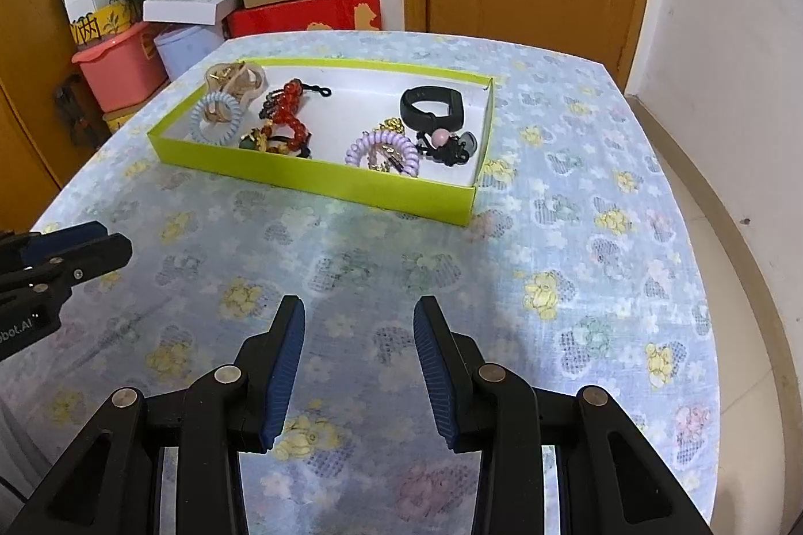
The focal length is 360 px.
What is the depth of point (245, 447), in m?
0.06
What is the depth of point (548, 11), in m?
0.87
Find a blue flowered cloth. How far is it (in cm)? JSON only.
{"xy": [571, 277], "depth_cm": 18.1}
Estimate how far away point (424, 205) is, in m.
0.21
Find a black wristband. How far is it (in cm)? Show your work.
Position in the image: (421, 121)
Opposite edges: (400, 112), (463, 106)
Size in pixels = sqrt((463 - 400)^2 + (112 - 106)^2) = 63 px
Physical size: about 5.2 cm
Distance from the camera = focal length * physical size / size in pixels = 360 * 5.2 / 63 = 29.7 cm
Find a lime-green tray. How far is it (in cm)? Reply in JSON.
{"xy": [427, 199], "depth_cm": 20.9}
